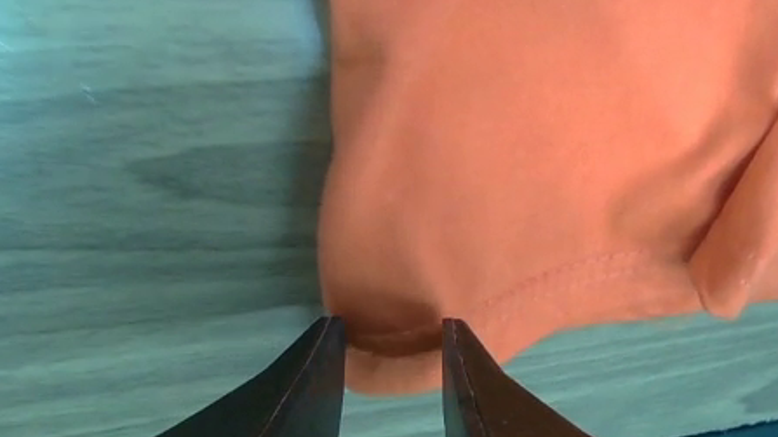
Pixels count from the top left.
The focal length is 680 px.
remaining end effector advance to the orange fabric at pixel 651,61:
1.9 in
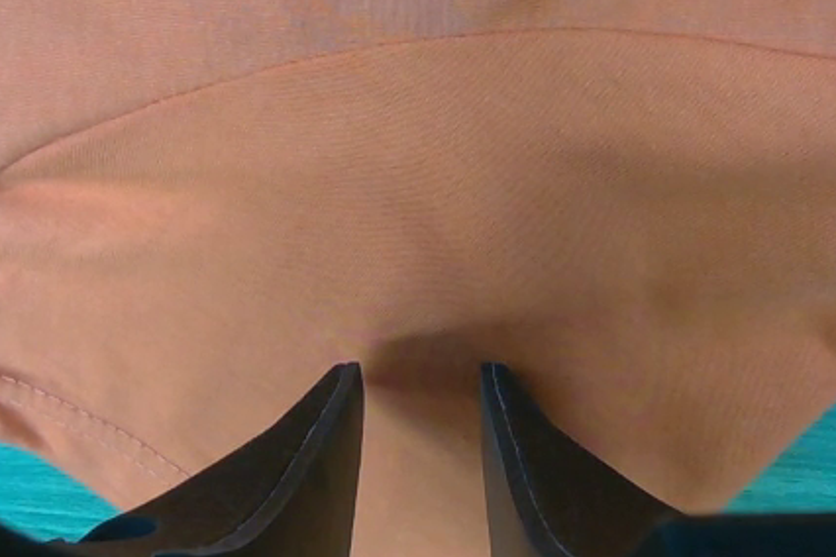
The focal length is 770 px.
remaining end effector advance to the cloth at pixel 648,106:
0.7 in
